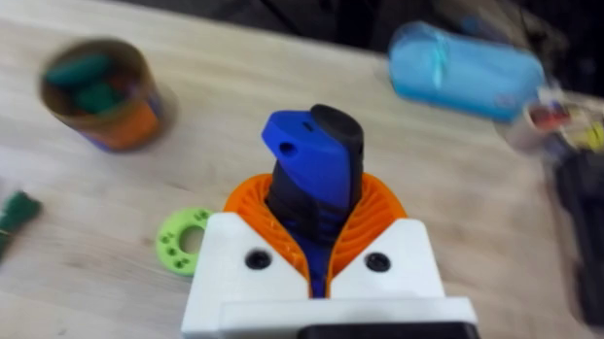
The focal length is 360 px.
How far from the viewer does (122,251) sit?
1.586 feet

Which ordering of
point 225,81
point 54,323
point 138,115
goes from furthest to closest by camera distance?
1. point 225,81
2. point 138,115
3. point 54,323

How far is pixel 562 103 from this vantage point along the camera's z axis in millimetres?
586

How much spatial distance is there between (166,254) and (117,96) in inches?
10.28

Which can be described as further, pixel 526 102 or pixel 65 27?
pixel 65 27

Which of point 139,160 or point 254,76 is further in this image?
point 254,76

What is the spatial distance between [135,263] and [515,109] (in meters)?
0.620

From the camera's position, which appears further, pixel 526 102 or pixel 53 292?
pixel 526 102

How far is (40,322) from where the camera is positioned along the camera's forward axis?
1.433 ft

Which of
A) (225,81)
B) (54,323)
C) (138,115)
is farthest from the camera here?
(225,81)

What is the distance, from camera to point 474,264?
49.4 cm

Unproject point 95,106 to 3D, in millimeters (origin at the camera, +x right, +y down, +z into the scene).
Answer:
(-304, -93, 529)

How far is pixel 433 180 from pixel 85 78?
1.776 ft

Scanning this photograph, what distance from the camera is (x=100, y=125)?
1.536 ft

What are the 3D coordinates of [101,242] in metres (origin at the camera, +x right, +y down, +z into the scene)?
(-0.272, 0.099, 0.487)

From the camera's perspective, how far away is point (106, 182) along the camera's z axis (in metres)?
0.531

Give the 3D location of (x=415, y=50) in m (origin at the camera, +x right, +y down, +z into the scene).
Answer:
(0.192, -0.200, 0.595)

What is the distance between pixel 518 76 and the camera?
1.839 ft

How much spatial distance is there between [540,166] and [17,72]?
2.968ft

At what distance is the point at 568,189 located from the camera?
523 millimetres

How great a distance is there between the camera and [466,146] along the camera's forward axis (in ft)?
1.945

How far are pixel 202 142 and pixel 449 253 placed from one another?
1.340 feet

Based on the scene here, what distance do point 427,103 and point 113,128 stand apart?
50.2cm
